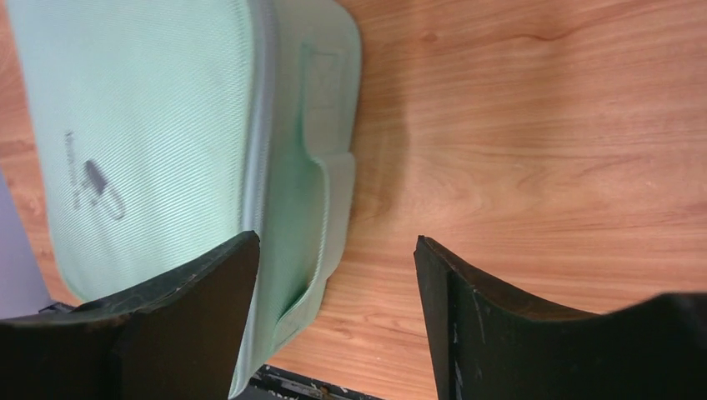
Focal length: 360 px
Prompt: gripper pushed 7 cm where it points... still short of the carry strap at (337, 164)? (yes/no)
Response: No.

